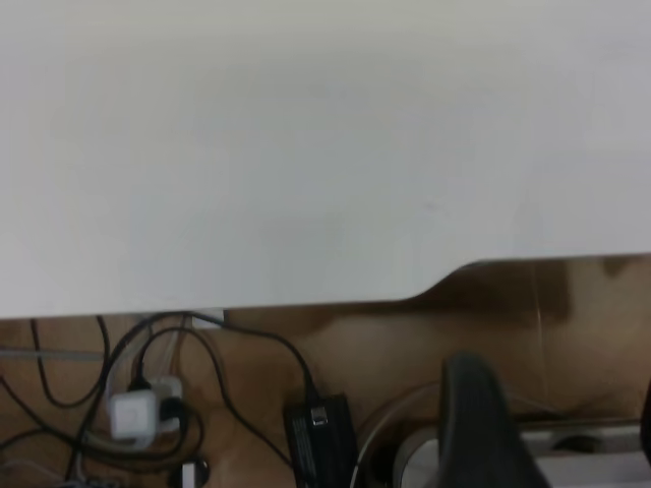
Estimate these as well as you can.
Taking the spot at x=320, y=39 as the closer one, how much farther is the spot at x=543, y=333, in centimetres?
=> By about 78.6 cm.
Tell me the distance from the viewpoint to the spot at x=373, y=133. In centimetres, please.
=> That's 44.5 cm.
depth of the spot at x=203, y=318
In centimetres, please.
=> Estimated at 117.6 cm.
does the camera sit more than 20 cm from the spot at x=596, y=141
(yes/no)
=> yes
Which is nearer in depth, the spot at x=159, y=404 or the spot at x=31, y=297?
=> The spot at x=31, y=297 is in front.
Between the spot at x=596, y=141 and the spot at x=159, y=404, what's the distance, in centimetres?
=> Around 94.4 cm.
